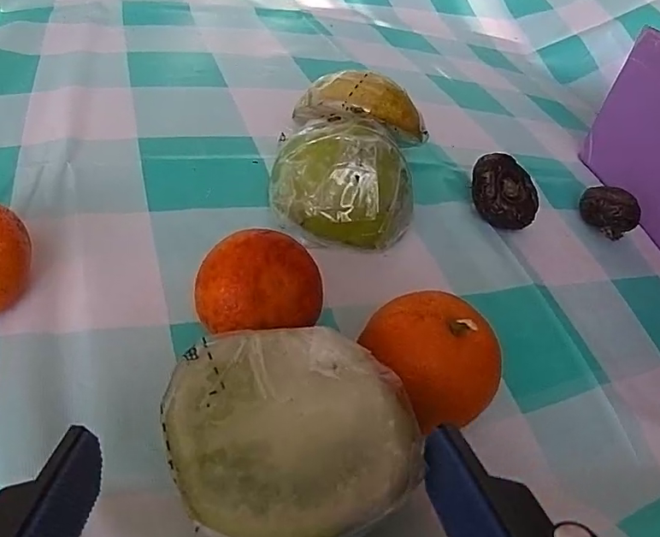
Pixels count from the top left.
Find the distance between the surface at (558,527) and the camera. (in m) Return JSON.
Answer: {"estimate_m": 0.074}
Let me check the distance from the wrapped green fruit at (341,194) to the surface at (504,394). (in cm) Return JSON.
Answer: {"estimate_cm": 9.7}
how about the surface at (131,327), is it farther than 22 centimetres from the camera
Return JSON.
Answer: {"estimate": false}
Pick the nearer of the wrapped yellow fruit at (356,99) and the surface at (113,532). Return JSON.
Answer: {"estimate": "surface at (113,532)"}
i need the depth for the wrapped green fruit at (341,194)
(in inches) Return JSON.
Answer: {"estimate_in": 7.9}
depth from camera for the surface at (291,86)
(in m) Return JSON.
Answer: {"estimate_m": 0.315}
